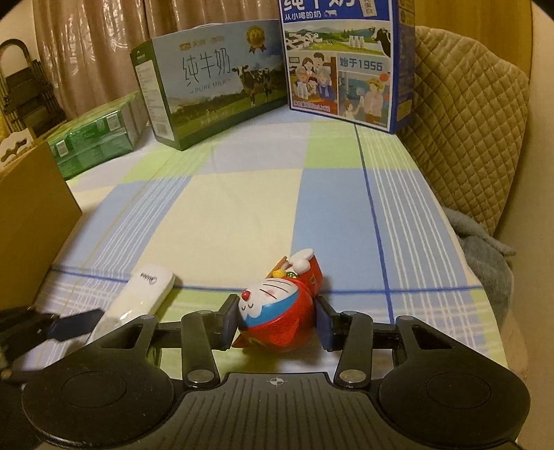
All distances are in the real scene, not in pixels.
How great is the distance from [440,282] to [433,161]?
0.421 m

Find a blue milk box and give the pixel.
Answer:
(346, 59)

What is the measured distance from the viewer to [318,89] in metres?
0.405

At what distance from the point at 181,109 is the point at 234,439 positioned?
16.87 inches

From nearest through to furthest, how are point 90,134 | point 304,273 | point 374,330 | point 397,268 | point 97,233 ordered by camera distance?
1. point 374,330
2. point 304,273
3. point 397,268
4. point 97,233
5. point 90,134

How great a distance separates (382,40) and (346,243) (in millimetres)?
309

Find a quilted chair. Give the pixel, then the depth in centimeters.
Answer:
(467, 138), 42.2 centimeters

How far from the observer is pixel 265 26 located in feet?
1.212

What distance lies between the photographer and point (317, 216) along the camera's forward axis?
24.3cm

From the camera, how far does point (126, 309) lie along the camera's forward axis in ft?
0.571

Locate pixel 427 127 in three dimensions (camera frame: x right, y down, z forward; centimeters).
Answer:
(30.3, -22.6, 42.3)

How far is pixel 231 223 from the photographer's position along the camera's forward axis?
9.78 inches

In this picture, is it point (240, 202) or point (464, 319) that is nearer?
point (464, 319)

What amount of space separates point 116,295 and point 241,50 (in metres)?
0.434

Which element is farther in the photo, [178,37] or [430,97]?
[430,97]

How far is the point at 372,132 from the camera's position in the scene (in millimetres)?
372

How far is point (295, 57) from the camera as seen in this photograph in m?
0.390

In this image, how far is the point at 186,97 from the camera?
351 mm

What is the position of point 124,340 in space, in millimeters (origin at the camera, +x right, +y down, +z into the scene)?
(-53, 35, 73)

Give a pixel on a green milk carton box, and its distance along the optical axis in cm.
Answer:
(204, 83), 36.0 cm
